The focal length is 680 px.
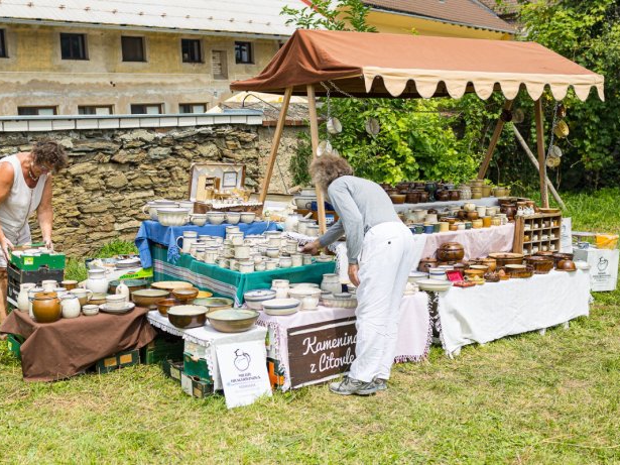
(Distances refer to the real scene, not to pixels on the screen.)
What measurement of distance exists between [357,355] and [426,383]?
561mm

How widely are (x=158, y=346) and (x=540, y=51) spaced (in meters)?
4.92

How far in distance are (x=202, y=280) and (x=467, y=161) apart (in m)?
6.19

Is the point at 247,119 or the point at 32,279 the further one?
the point at 247,119

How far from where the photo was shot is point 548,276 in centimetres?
583

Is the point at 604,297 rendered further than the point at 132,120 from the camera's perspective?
No

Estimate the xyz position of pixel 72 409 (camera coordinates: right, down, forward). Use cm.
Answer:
(-146, 108, 418)

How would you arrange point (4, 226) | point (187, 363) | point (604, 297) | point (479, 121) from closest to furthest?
point (187, 363) → point (4, 226) → point (604, 297) → point (479, 121)

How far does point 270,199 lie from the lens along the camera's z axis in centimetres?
773

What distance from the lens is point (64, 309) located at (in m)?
4.59

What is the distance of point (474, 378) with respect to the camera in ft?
15.6

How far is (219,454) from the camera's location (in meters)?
3.63

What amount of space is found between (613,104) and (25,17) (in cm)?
1108

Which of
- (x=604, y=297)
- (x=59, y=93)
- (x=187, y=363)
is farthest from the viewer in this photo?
(x=59, y=93)

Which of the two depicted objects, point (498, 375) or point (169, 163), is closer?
point (498, 375)

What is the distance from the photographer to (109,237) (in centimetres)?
836

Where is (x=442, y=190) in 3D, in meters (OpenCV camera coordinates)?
(1.36, -0.44, 7.05)

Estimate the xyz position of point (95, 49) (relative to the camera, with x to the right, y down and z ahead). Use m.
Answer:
(-4.95, -4.20, 15.68)

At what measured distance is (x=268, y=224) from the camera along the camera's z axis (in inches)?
244

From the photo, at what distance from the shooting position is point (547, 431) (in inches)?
155

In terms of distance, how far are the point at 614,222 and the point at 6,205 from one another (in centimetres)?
849

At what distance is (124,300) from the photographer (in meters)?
4.89

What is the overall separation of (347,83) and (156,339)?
3.13 metres
